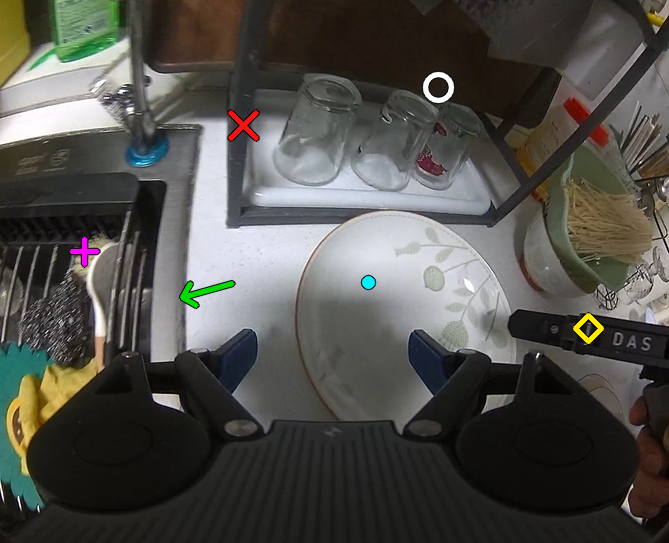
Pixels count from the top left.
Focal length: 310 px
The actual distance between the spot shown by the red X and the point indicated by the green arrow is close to 122 mm.
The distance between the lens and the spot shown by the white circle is 248 mm.
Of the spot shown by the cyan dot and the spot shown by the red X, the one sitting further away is the spot shown by the cyan dot.
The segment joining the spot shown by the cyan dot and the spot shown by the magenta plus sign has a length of 255 mm.
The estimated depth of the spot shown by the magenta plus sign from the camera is 215 mm.
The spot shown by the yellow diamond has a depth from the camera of 129 mm.
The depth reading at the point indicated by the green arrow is 198 mm.
